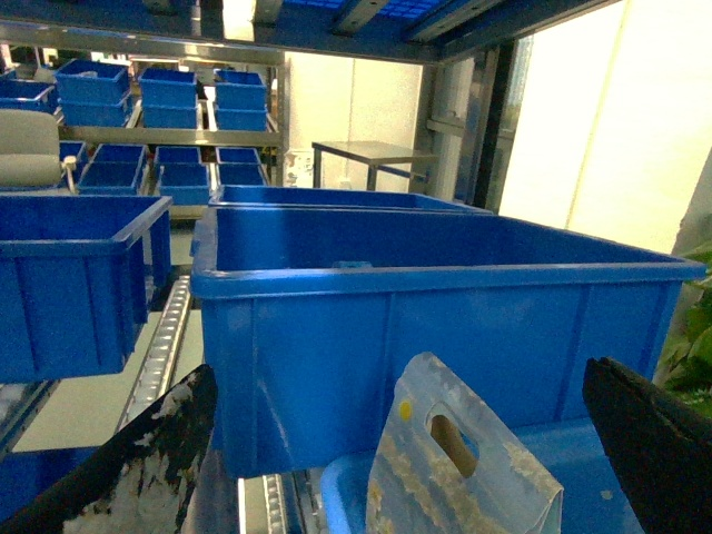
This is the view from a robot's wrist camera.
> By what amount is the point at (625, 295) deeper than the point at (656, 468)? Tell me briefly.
About 0.337m further away.
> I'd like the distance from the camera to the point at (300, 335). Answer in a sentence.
The camera is 0.323m from the point at (300, 335).
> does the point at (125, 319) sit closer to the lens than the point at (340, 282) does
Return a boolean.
False
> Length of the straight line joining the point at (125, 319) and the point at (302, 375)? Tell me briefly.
approx 0.343m
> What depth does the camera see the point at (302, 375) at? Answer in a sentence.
It's 0.334m away.
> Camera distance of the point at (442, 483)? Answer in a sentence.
It's roughly 0.222m from the lens.
